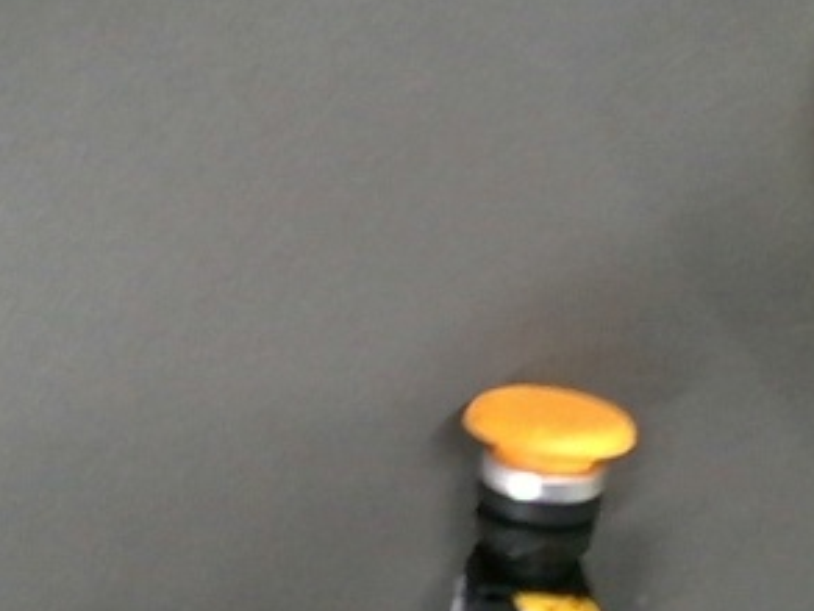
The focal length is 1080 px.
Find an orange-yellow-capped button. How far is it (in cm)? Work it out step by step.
Position in the image: (537, 429)
Edge pixels: (464, 419), (635, 440)
Apparent size = sqrt((635 - 464)**2 + (440 - 419)**2) = 172 px
True size ~ 3.9 cm
Depth = focal length * true size / apparent size = 1080 * 3.9 / 172 = 24.5 cm
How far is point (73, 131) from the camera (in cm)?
25.9
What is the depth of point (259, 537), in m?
0.281
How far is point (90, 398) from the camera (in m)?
0.274
